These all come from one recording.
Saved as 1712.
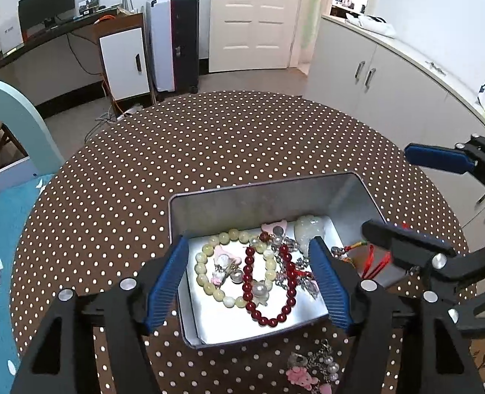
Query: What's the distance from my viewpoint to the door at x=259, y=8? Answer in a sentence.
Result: The picture puts the door at x=259, y=8 at a depth of 1487 mm.
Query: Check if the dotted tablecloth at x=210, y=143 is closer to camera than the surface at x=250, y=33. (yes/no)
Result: yes
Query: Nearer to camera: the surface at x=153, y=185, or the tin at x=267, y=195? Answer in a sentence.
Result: The surface at x=153, y=185 and the tin at x=267, y=195 differ in depth, and the closer of them is the tin at x=267, y=195.
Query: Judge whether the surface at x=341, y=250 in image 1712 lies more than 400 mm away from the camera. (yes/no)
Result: no
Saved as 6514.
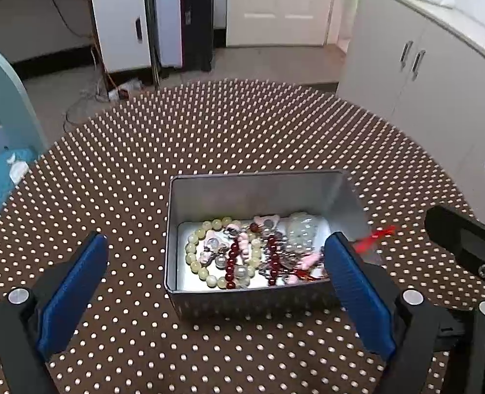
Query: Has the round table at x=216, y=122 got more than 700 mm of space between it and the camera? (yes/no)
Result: no
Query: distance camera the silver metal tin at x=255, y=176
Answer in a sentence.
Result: The depth of the silver metal tin at x=255, y=176 is 236 mm.
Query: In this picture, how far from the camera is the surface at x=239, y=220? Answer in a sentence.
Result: The depth of the surface at x=239, y=220 is 285 mm.
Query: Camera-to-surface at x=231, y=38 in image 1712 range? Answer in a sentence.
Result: The distance between the lens and the surface at x=231, y=38 in image 1712 is 1662 mm.
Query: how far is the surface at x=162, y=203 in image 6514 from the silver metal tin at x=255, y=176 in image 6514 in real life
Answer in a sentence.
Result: A straight line from the silver metal tin at x=255, y=176 in image 6514 to the surface at x=162, y=203 in image 6514 would be 110 mm long.
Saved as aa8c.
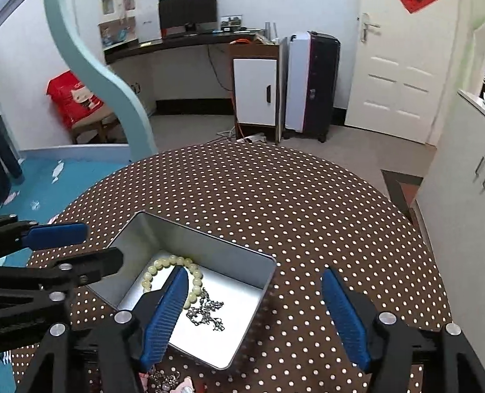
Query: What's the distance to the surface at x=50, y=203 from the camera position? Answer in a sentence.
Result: The distance between the lens and the surface at x=50, y=203 is 773 mm.
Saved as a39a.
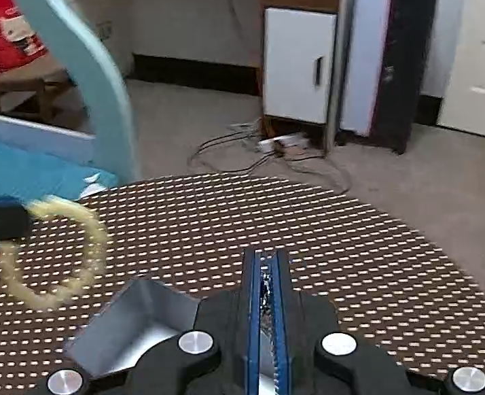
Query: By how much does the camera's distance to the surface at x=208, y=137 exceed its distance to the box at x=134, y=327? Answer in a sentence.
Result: The depth of the surface at x=208, y=137 exceeds that of the box at x=134, y=327 by 1646 mm.
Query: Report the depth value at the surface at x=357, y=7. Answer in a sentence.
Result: Relative to the camera, the surface at x=357, y=7 sits at a depth of 1492 mm.
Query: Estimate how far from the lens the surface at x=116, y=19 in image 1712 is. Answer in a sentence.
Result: The surface at x=116, y=19 in image 1712 is at a depth of 837 mm.
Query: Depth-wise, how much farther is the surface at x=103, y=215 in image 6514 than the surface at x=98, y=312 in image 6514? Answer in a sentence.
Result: The camera's distance to the surface at x=103, y=215 in image 6514 is greater than its distance to the surface at x=98, y=312 in image 6514 by 62 mm.
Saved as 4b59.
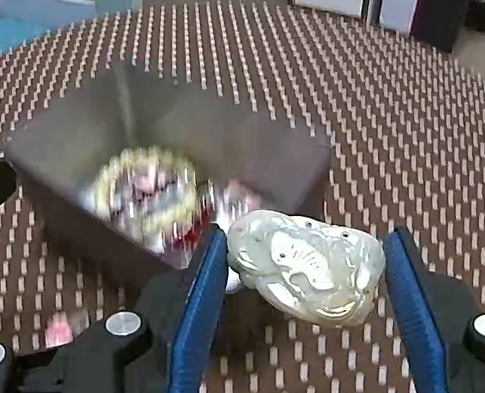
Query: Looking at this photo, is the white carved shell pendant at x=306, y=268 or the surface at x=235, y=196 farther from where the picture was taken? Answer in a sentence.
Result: Between the white carved shell pendant at x=306, y=268 and the surface at x=235, y=196, the object deeper in the scene is the surface at x=235, y=196.
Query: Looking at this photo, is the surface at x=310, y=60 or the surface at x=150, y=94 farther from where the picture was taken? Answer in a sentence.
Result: As for the surface at x=310, y=60 and the surface at x=150, y=94, the farther away is the surface at x=310, y=60.
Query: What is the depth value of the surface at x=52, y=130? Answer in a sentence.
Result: The distance from the camera to the surface at x=52, y=130 is 246 mm.
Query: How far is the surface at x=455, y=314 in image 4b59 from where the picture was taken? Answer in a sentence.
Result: The camera depth at the surface at x=455, y=314 in image 4b59 is 78 mm.
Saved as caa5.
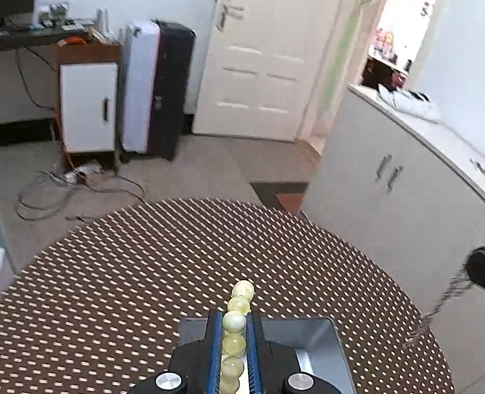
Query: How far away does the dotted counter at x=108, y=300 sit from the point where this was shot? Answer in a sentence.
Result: The picture puts the dotted counter at x=108, y=300 at a depth of 316 mm.
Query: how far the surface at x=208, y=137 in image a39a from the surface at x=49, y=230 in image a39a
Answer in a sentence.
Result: Measured point to point, the surface at x=208, y=137 in image a39a and the surface at x=49, y=230 in image a39a are 1575 mm apart.
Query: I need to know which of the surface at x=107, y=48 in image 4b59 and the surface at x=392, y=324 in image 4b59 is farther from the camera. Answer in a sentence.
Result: Given the surface at x=107, y=48 in image 4b59 and the surface at x=392, y=324 in image 4b59, the farther one from the lens is the surface at x=107, y=48 in image 4b59.
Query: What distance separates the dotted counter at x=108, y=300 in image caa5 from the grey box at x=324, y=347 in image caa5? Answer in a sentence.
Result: The distance from the dotted counter at x=108, y=300 in image caa5 to the grey box at x=324, y=347 in image caa5 is 235 mm.
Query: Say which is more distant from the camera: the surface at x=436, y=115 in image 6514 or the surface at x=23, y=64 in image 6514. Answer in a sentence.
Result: Given the surface at x=436, y=115 in image 6514 and the surface at x=23, y=64 in image 6514, the farther one from the lens is the surface at x=23, y=64 in image 6514.
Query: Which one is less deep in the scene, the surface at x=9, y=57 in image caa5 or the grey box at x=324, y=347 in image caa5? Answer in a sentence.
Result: Comparing how far the surface at x=9, y=57 in image caa5 and the grey box at x=324, y=347 in image caa5 are from the camera, the nearer is the grey box at x=324, y=347 in image caa5.
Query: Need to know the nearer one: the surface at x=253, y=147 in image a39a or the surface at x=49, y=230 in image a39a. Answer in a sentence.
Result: For the surface at x=253, y=147 in image a39a versus the surface at x=49, y=230 in image a39a, closer to the camera is the surface at x=49, y=230 in image a39a.
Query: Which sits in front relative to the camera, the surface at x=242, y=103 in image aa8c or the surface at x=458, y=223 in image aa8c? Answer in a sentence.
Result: Between the surface at x=242, y=103 in image aa8c and the surface at x=458, y=223 in image aa8c, the lens is nearest to the surface at x=458, y=223 in image aa8c.
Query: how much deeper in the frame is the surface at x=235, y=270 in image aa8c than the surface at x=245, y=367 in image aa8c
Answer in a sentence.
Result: The depth of the surface at x=235, y=270 in image aa8c exceeds that of the surface at x=245, y=367 in image aa8c by 51 mm.
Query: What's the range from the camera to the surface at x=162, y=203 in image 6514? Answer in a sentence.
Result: Seen from the camera, the surface at x=162, y=203 in image 6514 lies at a depth of 295 mm.
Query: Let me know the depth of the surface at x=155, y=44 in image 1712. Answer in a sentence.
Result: Seen from the camera, the surface at x=155, y=44 in image 1712 lies at a depth of 1192 mm.
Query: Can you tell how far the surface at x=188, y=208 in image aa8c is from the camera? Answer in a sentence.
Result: The camera depth at the surface at x=188, y=208 in image aa8c is 326 mm.
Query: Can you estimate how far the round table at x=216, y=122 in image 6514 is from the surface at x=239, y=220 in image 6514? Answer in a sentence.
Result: The real-world distance between the surface at x=239, y=220 in image 6514 and the round table at x=216, y=122 in image 6514 is approximately 153 mm.
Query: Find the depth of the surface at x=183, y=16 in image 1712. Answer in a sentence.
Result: The estimated depth of the surface at x=183, y=16 in image 1712 from the camera is 1093 mm.
